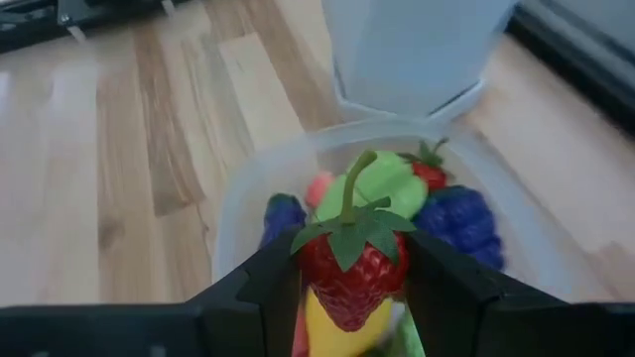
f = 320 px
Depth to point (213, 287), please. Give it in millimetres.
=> 65mm
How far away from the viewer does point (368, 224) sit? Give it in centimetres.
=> 9.5cm
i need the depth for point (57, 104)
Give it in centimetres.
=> 31.8cm
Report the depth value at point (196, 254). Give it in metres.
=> 0.227m
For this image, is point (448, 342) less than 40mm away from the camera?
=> no
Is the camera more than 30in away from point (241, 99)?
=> no
